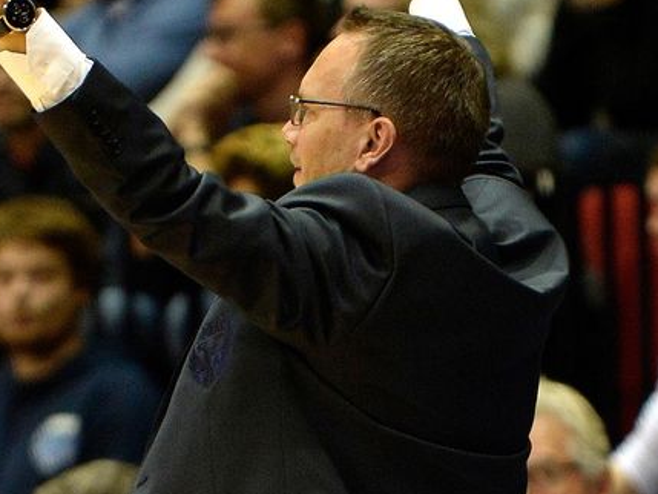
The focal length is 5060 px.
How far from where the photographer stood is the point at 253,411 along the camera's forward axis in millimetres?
7486

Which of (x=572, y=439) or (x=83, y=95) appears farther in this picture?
(x=572, y=439)

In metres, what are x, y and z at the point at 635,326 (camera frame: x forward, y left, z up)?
(14.92, -0.91, -0.23)

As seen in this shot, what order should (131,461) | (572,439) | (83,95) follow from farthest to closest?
(131,461) → (572,439) → (83,95)

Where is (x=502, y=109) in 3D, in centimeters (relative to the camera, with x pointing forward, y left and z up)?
(1442, -49, 39)

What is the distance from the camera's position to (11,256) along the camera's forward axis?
14985 mm

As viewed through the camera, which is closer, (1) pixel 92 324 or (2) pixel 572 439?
(2) pixel 572 439

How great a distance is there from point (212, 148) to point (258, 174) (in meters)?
1.68

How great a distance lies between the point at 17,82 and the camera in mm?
7104

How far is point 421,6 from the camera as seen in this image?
29.5 feet

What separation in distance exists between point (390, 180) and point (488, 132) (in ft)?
2.38

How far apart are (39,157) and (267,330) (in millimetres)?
9616

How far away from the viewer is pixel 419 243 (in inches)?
289

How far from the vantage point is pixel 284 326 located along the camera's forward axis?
7.15m

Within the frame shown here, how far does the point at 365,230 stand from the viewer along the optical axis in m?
7.29

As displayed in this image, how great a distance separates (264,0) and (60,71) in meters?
8.09

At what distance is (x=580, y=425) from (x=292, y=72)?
133 inches

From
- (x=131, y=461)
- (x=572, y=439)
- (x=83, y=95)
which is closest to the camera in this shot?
(x=83, y=95)

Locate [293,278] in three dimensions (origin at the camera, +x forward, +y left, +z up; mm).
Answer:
(7066, 49, -44)

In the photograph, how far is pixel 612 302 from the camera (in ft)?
48.7

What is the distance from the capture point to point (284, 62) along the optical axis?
15092 mm

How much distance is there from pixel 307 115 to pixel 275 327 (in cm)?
72
